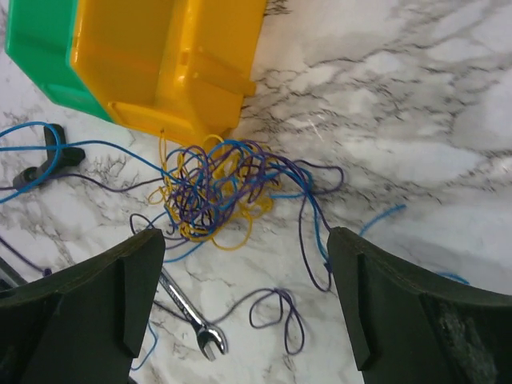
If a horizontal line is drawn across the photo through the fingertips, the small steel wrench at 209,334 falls below it.
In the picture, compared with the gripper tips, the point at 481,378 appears lower.
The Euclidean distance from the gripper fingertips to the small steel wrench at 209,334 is 16.4 cm.
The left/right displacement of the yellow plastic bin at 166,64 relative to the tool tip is 7.8 cm left.
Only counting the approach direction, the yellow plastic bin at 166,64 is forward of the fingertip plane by 19.8 cm.
